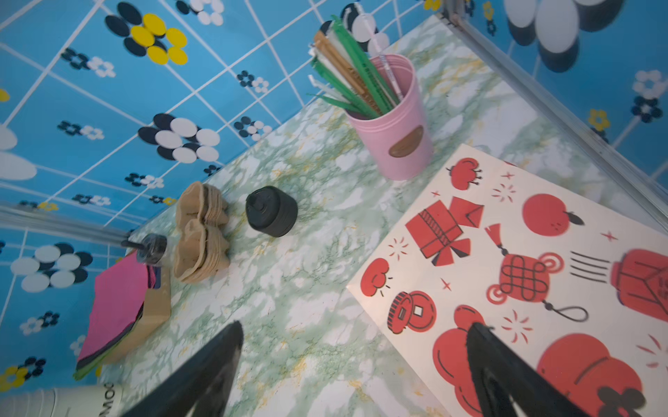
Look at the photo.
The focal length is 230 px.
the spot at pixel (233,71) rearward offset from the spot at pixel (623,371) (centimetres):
37.6
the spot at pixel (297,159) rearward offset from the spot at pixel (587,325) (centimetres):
38.3
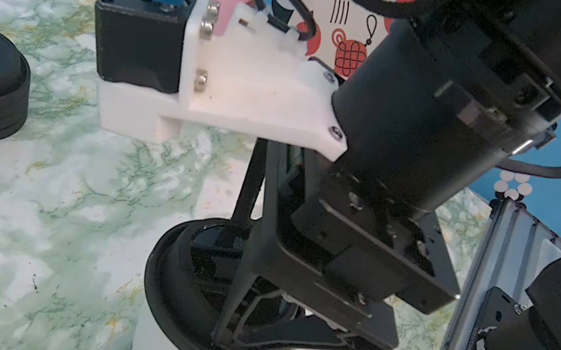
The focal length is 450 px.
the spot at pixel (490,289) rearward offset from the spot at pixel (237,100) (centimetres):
38.4
